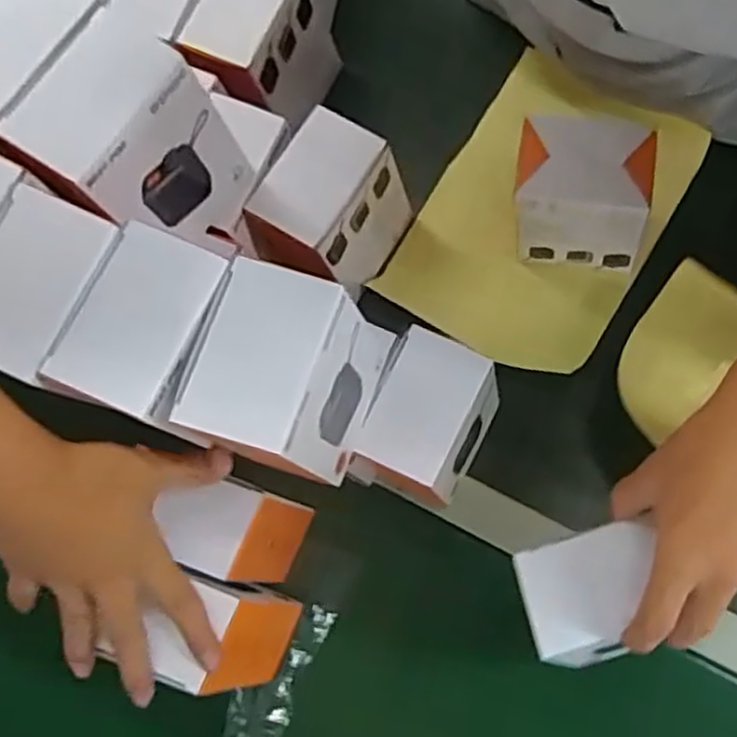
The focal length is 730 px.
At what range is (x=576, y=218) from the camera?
0.59 m

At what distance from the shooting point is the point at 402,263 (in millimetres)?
650

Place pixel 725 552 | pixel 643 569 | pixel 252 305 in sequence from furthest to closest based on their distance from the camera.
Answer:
pixel 252 305, pixel 643 569, pixel 725 552

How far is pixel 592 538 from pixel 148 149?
1.150ft

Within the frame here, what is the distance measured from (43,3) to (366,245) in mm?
243

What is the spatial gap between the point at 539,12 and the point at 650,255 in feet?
0.68

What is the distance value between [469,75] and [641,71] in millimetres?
358

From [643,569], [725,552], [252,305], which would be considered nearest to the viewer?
[725,552]

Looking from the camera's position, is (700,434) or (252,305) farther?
(252,305)

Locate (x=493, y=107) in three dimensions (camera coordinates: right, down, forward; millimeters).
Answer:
(120, -233, 674)

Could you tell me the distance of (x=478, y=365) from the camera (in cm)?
49.7

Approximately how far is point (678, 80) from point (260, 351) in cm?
36.4

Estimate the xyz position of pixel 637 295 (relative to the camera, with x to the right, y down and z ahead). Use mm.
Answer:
(231, -61, 591)

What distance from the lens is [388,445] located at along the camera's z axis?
49.5cm

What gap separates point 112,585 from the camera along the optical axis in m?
0.46

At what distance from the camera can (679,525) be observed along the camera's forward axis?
329 mm

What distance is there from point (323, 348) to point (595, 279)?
31.7 cm

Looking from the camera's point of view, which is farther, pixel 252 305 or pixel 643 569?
pixel 252 305

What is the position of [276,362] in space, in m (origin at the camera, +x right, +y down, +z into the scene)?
(-0.044, -0.001, 0.409)

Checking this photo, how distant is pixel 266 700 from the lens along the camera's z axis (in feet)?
1.87

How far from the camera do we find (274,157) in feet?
1.90

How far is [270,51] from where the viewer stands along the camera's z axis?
622 mm
